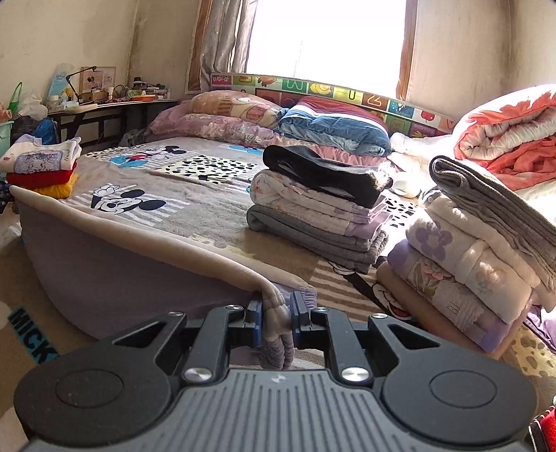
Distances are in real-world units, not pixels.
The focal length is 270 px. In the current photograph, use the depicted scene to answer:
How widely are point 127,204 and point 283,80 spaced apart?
1399 millimetres

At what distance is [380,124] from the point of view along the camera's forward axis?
131.0cm

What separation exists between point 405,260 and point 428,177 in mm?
901

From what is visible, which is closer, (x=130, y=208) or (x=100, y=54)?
(x=130, y=208)

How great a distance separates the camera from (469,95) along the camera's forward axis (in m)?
1.243

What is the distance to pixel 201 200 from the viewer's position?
593 mm

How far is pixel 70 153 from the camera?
0.481 meters

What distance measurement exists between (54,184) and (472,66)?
2.134 metres

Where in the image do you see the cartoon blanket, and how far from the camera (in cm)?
(194, 203), 56.7 cm

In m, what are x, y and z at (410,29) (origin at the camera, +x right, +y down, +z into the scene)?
(0.832, -1.245, 1.192)

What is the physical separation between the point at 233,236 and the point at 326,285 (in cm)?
18.9

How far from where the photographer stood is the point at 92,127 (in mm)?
1721

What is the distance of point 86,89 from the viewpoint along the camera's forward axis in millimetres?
1458

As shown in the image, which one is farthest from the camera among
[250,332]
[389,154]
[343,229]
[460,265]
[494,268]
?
[389,154]

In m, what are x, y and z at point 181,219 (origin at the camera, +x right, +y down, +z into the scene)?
(-0.189, -0.014, 0.502)

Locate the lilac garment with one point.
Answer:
(111, 275)

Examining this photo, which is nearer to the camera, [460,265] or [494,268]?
[494,268]

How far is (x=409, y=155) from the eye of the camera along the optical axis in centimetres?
114.1

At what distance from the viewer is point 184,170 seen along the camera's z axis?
81.1 cm
